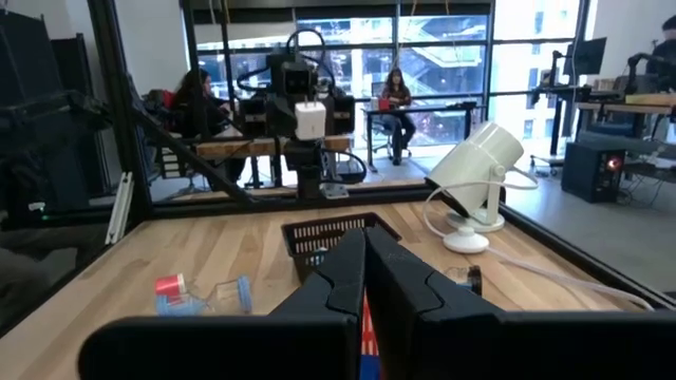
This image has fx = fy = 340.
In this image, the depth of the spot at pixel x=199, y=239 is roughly 0.63 m.
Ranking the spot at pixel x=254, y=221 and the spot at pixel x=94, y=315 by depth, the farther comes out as the spot at pixel x=254, y=221.
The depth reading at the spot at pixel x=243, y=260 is 0.54 m.
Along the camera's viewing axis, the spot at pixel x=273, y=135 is 0.54 m out.
